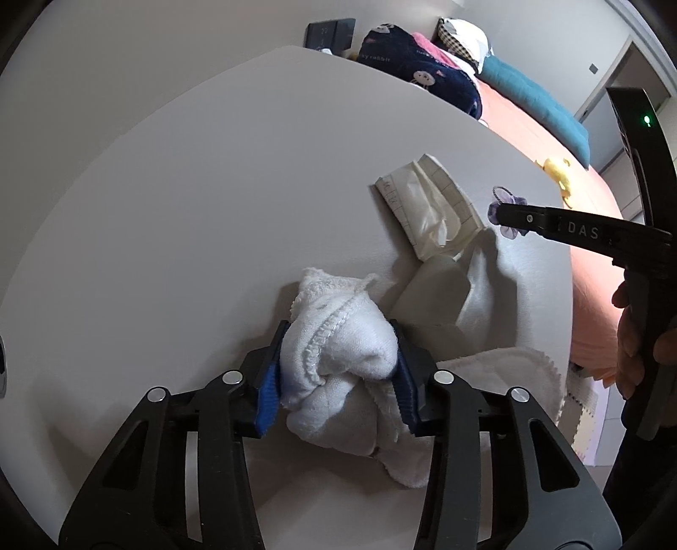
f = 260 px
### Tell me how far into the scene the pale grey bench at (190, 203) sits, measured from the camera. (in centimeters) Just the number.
16.2

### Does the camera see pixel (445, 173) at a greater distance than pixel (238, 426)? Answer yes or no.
Yes

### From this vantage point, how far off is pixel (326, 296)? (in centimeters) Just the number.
10.7

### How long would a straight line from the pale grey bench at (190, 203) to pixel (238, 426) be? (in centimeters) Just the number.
15.8

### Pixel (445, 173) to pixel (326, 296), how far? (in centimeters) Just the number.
14.0

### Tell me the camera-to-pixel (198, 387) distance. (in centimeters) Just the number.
11.8

